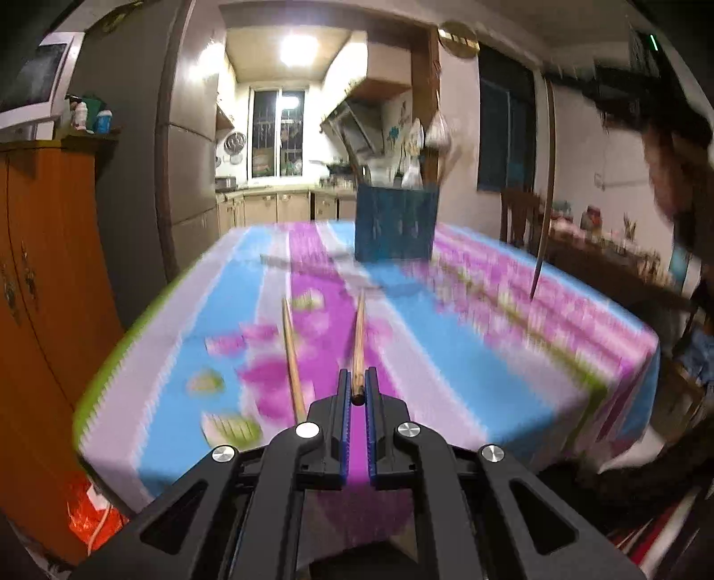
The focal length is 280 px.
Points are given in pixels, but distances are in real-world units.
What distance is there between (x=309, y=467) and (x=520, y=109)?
274.4 cm

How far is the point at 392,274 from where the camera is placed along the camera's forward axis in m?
0.429

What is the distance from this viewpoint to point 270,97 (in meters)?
2.766

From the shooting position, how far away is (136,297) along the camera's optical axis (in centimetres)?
76.9

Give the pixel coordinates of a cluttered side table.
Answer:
(612, 241)

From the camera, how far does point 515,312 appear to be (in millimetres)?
326

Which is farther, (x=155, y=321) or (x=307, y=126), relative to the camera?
(x=307, y=126)

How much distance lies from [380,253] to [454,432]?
0.346 meters

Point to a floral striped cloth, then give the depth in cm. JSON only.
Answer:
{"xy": [469, 357], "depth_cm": 23.9}

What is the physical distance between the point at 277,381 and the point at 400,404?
133 millimetres

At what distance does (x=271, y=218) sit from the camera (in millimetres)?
3020

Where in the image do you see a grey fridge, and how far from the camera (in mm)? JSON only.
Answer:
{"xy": [147, 156], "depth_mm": 603}

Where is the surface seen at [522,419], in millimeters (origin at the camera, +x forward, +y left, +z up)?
(166, -126, -87)

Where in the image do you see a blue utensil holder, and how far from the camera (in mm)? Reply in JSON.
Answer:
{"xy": [395, 223], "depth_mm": 442}

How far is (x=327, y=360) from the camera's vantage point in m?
0.232

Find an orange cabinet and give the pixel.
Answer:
(40, 277)

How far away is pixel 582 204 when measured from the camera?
1.628 meters

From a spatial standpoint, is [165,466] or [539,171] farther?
[539,171]

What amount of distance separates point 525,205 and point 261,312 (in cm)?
227.8

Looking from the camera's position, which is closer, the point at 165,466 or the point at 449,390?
the point at 165,466

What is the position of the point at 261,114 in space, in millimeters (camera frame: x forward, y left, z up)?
(2853, 1246, 2503)

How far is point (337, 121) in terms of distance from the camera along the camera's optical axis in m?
2.491

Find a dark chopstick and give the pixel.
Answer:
[550, 168]
